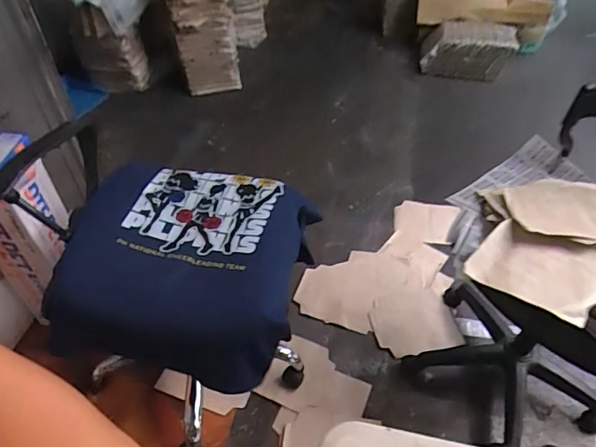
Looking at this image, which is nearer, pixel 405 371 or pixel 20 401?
pixel 20 401

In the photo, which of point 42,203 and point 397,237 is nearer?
point 42,203

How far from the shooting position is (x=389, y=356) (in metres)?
1.52

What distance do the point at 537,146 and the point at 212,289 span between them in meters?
0.97

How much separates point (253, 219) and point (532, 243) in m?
0.63

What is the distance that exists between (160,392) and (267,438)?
0.35m

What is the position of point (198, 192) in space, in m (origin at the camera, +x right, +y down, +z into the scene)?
(-0.265, -0.082, 1.227)

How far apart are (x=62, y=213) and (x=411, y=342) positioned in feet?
3.72

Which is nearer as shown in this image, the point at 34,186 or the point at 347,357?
the point at 34,186

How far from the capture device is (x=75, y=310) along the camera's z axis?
1.03 m

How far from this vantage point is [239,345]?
95.0 centimetres

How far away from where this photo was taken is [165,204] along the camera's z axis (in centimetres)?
120.1

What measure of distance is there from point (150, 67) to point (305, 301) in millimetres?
1768

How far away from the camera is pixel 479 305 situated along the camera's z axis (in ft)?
5.18

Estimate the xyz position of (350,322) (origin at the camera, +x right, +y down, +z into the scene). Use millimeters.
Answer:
(185, 347, 1605)

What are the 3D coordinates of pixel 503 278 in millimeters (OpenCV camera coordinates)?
(383, 102, 861)

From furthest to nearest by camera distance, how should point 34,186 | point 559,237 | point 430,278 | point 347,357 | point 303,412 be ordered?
point 430,278, point 347,357, point 303,412, point 34,186, point 559,237

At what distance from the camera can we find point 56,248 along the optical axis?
1288 mm

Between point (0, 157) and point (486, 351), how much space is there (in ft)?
4.62

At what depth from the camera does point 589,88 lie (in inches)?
40.31

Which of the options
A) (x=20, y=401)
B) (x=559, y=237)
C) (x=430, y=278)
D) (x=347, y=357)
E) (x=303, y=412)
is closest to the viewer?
(x=20, y=401)

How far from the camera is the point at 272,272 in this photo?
1.05 m

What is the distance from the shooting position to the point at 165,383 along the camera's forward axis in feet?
4.52
